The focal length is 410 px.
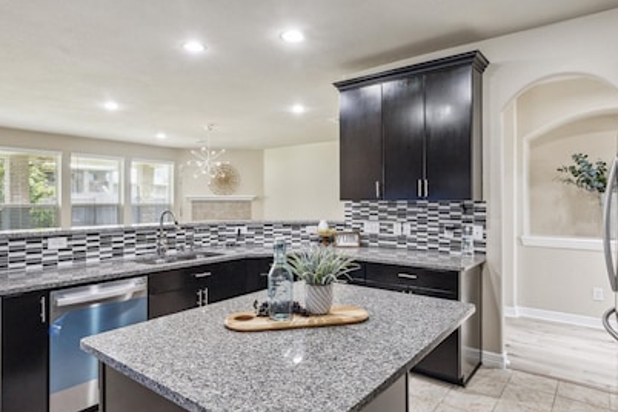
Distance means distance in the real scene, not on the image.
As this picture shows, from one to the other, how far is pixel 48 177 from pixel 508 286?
7.48m

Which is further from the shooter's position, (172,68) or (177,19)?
(172,68)

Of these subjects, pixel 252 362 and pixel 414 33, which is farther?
pixel 414 33

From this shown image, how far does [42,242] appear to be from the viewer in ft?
9.00

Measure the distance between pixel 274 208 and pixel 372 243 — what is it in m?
5.77

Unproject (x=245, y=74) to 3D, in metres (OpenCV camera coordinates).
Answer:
(-0.65, -1.33, 4.03)

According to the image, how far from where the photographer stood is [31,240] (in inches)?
106

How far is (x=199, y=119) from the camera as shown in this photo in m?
6.14

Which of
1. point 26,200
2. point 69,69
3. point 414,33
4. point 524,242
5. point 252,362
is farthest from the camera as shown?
point 26,200

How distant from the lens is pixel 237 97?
4919 millimetres

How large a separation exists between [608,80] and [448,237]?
5.14 ft

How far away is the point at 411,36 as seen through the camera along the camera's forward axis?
3.10 meters

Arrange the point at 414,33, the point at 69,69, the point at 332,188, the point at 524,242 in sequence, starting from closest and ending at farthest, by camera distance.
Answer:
the point at 414,33
the point at 69,69
the point at 524,242
the point at 332,188

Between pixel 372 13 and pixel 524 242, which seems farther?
pixel 524 242

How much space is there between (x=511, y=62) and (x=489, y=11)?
0.57 metres

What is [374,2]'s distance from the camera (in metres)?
2.54

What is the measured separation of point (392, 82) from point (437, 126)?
57 centimetres

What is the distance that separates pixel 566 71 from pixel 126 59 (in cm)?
349

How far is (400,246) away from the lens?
12.6 ft

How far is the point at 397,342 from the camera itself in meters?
1.37

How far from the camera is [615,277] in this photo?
2247 mm

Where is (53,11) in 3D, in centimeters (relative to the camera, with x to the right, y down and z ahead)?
(-168, -128, 257)

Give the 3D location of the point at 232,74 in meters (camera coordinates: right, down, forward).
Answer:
(-0.77, -1.33, 4.02)
